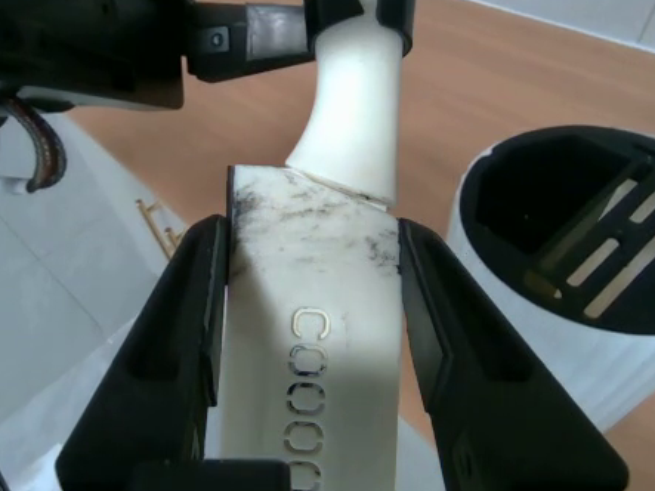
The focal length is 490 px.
Tell me the distance from the viewpoint to pixel (354, 392). Use a full sentence.
Answer:
From the lens, pixel (354, 392) is about 0.120 m away.
Determine whether pixel (90, 200) or the white slotted spatula at pixel (324, 349) is closer to the camera. Use a full sentence.
Answer:
Between pixel (90, 200) and the white slotted spatula at pixel (324, 349), the one that comes first in depth is the white slotted spatula at pixel (324, 349).
What's the depth to pixel (472, 136)? Use a full sentence.
Answer:
The scene depth at pixel (472, 136) is 0.634 m.
What distance separates pixel (643, 358) from the camera? Use a full sentence.
Answer:
From where the picture was taken, pixel (643, 358) is about 0.239 m away.
What distance separates pixel (43, 327) from the camera? Use a full sentence.
Answer:
In this image, the depth of pixel (43, 327) is roughly 1.145 m.
Distance of pixel (22, 361) from the lens? Use a full sentence.
Answer:
Seen from the camera, pixel (22, 361) lies at a depth of 1.149 m.
What distance separates pixel (640, 114) from the camera? Use a full sentence.
Answer:
From the lens, pixel (640, 114) is about 0.633 m away.
I want to know how far pixel (22, 361) is from the white slotted spatula at pixel (324, 349). Reply in plain English.
Answer:
Straight-line distance, pixel (22, 361) to the white slotted spatula at pixel (324, 349): 1.317 m.
